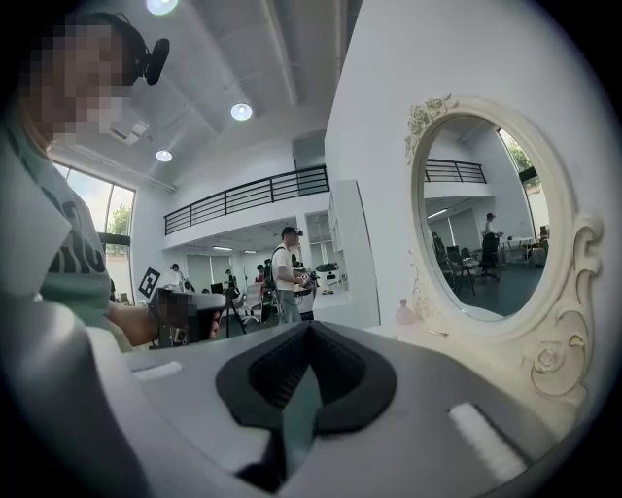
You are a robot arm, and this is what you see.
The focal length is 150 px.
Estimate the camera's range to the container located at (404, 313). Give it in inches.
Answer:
22 in
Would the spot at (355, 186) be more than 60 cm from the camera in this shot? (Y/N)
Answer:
Y
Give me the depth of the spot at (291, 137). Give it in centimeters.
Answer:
377 cm
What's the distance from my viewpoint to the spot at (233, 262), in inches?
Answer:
250 in
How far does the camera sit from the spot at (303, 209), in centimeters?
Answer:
347 cm
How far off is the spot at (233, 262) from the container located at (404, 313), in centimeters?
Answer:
707 cm
